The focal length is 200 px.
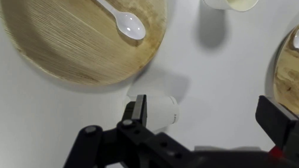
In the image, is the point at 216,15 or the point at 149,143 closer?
the point at 149,143

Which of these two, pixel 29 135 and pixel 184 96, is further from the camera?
pixel 184 96

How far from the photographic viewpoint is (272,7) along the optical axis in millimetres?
432

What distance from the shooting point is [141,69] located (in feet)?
1.28

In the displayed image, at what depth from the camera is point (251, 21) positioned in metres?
0.43

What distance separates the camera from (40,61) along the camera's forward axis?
1.060ft

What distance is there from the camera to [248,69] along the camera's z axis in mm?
458

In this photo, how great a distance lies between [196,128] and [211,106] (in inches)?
2.42

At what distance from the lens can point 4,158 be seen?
36.7 centimetres

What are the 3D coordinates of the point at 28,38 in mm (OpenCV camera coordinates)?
(-183, -70, 316)

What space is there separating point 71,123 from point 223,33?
1.148 feet

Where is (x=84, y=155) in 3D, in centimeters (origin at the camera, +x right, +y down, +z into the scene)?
(-2.8, 3.1, 9.0)

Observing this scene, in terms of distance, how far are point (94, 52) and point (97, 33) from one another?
0.03 metres

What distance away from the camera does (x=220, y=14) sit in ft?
1.33

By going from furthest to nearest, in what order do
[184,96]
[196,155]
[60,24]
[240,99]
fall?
[240,99] → [184,96] → [60,24] → [196,155]

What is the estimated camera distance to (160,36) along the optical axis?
34.9 centimetres

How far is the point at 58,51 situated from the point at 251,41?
0.39 m
